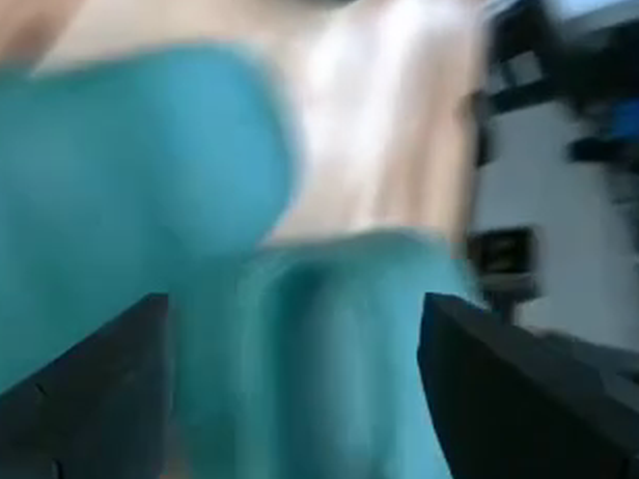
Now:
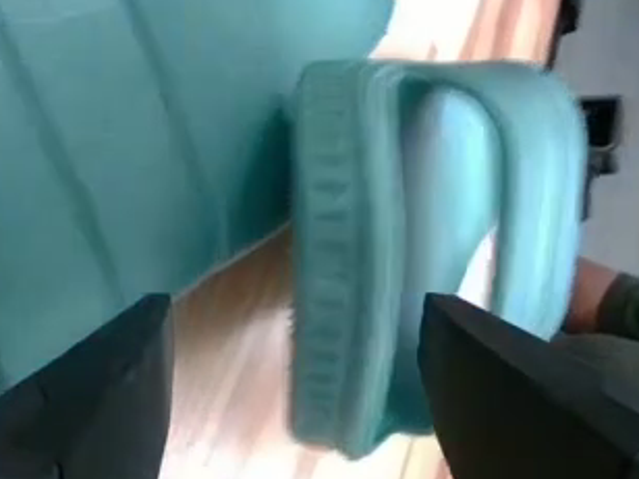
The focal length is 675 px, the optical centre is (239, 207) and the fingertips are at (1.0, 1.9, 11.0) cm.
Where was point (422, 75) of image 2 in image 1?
[311, 259]
